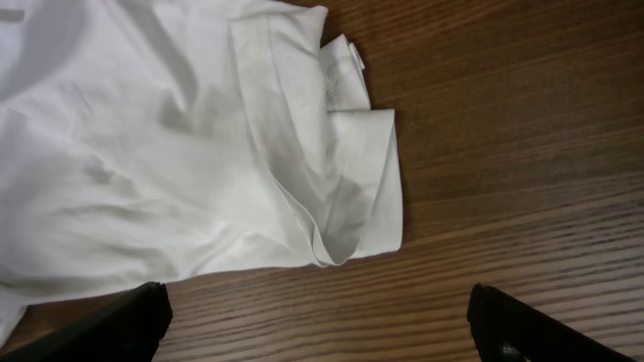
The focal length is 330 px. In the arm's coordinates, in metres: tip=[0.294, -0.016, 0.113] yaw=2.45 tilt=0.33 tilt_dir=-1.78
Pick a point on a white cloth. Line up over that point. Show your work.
White cloth: at (199, 154)
Where the gripper would land: (349, 207)
Error right in the image ≈ -0.106 m
Error up in the image ≈ 0.033 m
Image right, in the arm's axes = (cos(yaw), sin(yaw)) = (cos(2.45), sin(2.45)) = (-0.770, 0.638)
Image up, in the arm's axes = (-sin(yaw), cos(yaw)) = (-0.638, -0.770)
Move = error right × image right + error up × image up = -0.106 × (-0.770, 0.638) + 0.033 × (-0.638, -0.770) = (0.061, -0.093) m
Goal = tip + move = (0.294, -0.016) + (0.061, -0.093) = (0.355, -0.109) m
Distance to move = √(0.061² + (-0.093)²) = 0.111 m
Lined up before the move (within 0.02 m)? 0.111 ≥ 0.02, so no
